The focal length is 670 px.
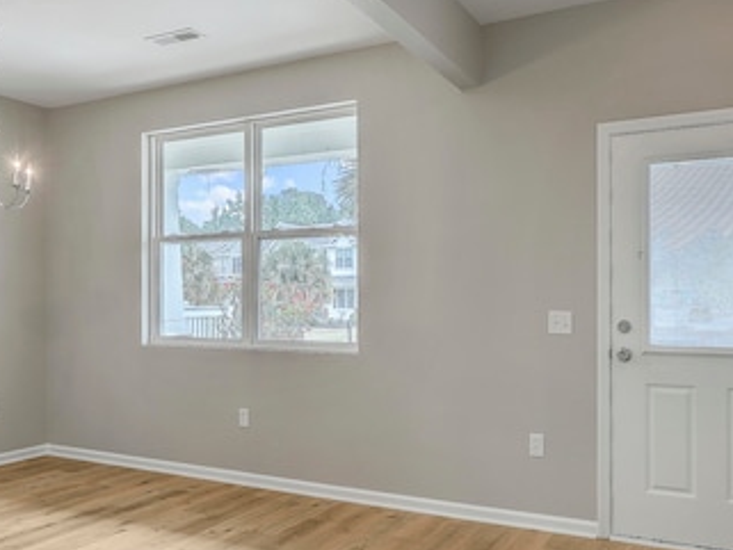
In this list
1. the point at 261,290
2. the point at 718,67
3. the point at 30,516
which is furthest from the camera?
the point at 261,290

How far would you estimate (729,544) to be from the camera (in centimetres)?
316

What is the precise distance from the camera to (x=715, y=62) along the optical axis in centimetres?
323

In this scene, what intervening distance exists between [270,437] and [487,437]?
58.7 inches

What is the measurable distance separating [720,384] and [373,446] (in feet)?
6.33

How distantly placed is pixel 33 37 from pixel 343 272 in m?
2.29

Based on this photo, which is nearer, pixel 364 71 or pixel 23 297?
pixel 364 71

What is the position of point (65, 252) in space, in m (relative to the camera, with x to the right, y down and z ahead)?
(-2.40, -0.18, 5.38)

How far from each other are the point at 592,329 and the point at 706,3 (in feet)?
5.46

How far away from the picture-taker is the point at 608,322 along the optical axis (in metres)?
3.40

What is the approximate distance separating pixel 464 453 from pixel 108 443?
2885 millimetres

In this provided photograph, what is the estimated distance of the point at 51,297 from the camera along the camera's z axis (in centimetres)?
545

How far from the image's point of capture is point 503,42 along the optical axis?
370 centimetres

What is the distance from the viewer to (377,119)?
13.4 feet

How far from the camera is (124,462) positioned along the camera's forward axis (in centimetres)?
503

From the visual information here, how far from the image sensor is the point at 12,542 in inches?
136

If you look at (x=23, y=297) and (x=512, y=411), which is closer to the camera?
(x=512, y=411)

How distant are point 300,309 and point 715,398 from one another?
2464 millimetres

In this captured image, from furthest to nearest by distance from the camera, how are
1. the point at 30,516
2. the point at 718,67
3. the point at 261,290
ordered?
the point at 261,290 → the point at 30,516 → the point at 718,67

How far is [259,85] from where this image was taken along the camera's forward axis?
455 cm

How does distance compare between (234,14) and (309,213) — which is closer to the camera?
(234,14)

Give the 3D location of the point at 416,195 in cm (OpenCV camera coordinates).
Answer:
(30, -47, 396)

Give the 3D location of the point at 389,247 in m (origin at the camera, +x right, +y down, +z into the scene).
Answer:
(0.14, -0.16, 4.05)
